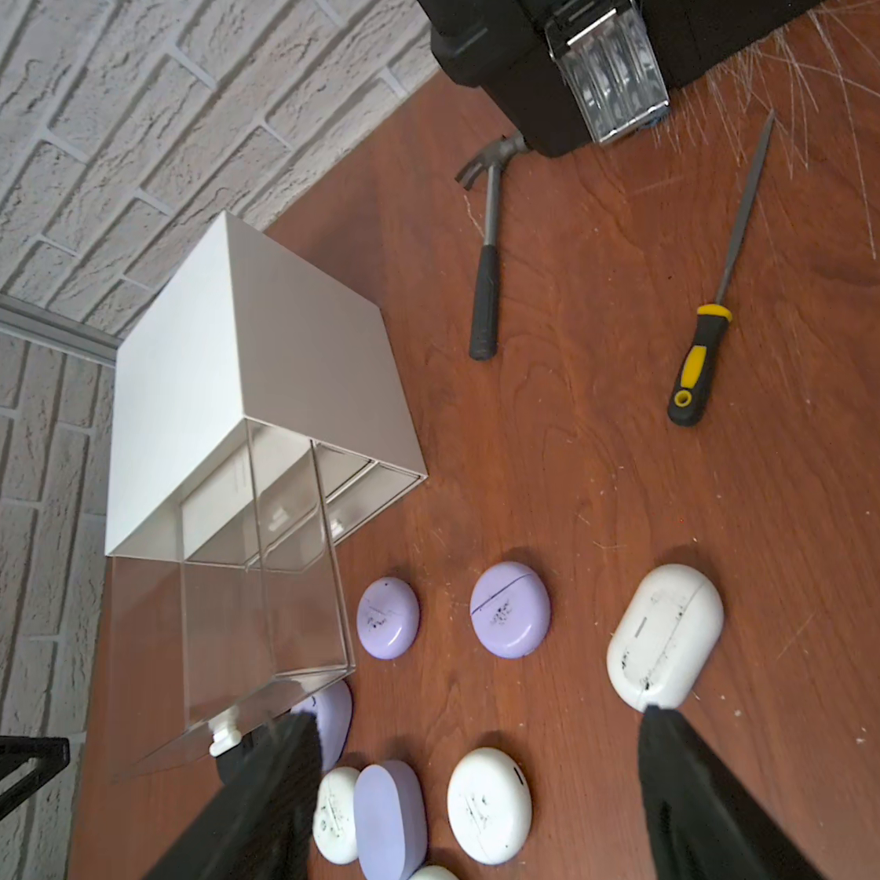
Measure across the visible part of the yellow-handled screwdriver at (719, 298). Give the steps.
Real size: about 15.5 cm
Endpoints: (680, 425), (766, 152)
Size in pixels = sqrt((766 - 680)^2 + (425 - 152)^2) = 286 px
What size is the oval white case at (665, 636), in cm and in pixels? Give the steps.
Real size: about 6.6 cm
Endpoints: (630, 704), (699, 571)
Size in pixels = sqrt((699 - 630)^2 + (704 - 571)^2) = 150 px
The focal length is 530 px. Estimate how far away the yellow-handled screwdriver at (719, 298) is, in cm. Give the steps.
Distance = focal length * real size / size in pixels = 530 * 15.5 / 286 = 28.7 cm
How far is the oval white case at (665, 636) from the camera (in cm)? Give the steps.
Distance = focal length * real size / size in pixels = 530 * 6.6 / 150 = 23.3 cm
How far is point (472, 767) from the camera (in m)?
0.287
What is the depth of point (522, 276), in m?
0.380
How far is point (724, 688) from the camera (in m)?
0.244
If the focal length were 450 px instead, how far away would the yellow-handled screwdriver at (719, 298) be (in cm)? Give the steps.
Distance = focal length * real size / size in pixels = 450 * 15.5 / 286 = 24.4 cm
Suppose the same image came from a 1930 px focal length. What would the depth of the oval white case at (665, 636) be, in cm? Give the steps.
Distance = focal length * real size / size in pixels = 1930 * 6.6 / 150 = 84.9 cm
